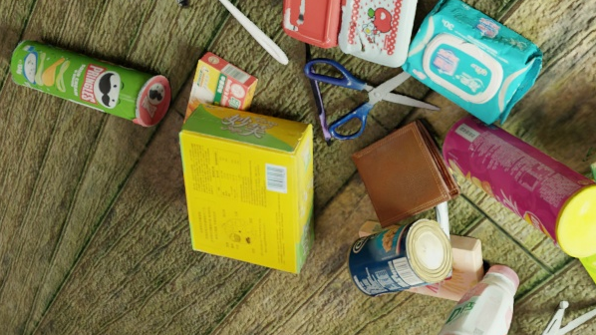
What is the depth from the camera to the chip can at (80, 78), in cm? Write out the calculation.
Opposite edges: (10, 62), (170, 105)
Physical size across the view ≈ 23.0 cm
Apparent size = √((170 − 10)² + (105 − 62)²) = 166 px
Focal length ≈ 910 px
Depth = focal length × physical size ÷ apparent size = 910 × 23.0 ÷ 166 = 126.1 cm
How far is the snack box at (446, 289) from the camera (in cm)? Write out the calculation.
Opposite edges: (358, 233), (481, 254)
Physical size across the view ≈ 15.7 cm
Apparent size = √((481 − 358)² + (254 − 233)²) = 125 px
Depth = focal length × physical size ÷ apparent size = 910 × 15.7 ÷ 125 = 114.3 cm
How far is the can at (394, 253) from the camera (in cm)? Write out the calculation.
Opposite edges: (349, 269), (450, 244)
Physical size across the view ≈ 12.5 cm
Apparent size = √((450 − 349)² + (269 − 244)²) = 104 px
Depth = focal length × physical size ÷ apparent size = 910 × 12.5 ÷ 104 = 109.4 cm
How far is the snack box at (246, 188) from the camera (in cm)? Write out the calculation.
Opposite edges: (246, 112), (246, 262)
Physical size across the view ≈ 19.5 cm
Apparent size = 262 − 112 = 150 px
Depth = focal length × physical size ÷ apparent size = 910 × 19.5 ÷ 150 = 118.3 cm
